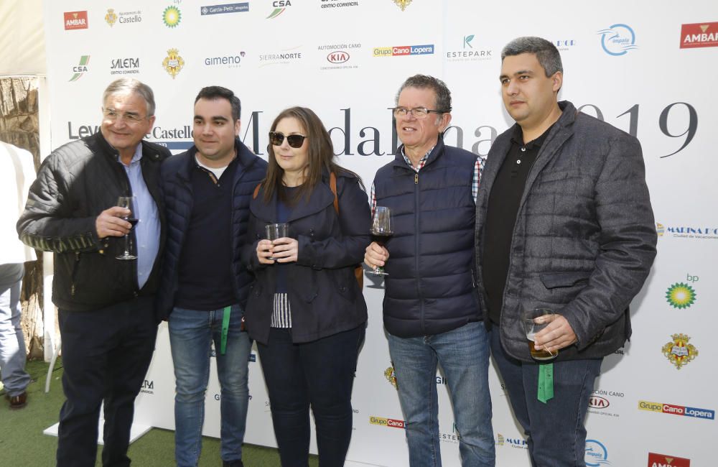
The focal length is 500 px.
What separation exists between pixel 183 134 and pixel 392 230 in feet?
6.62

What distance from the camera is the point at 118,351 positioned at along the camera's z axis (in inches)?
103

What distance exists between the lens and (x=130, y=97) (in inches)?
97.0

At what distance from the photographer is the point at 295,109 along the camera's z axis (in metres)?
2.36

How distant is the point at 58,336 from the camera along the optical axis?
15.8 ft

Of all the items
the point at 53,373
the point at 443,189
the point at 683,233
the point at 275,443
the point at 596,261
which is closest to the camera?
the point at 596,261

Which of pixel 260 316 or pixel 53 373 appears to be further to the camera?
pixel 53 373

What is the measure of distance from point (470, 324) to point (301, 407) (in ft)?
2.99

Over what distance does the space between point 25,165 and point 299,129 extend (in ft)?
9.72

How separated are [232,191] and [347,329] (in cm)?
91

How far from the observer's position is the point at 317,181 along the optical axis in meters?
2.36

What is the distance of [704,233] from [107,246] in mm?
2977

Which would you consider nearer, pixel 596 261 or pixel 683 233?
pixel 596 261

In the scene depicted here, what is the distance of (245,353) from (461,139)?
5.74ft

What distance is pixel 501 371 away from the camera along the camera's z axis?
86.1 inches

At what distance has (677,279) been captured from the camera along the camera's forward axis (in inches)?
106

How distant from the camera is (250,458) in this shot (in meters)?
3.31

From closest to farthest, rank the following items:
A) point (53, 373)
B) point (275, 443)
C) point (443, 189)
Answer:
point (443, 189)
point (275, 443)
point (53, 373)

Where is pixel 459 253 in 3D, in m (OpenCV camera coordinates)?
(0.44, 0.09, 2.23)

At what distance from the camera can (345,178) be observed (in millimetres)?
2396

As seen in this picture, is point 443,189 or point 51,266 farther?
point 51,266

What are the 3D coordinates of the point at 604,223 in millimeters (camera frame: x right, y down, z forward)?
(857, -36, 1757)

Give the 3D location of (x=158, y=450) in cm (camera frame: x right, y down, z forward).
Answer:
(-133, 144, 335)
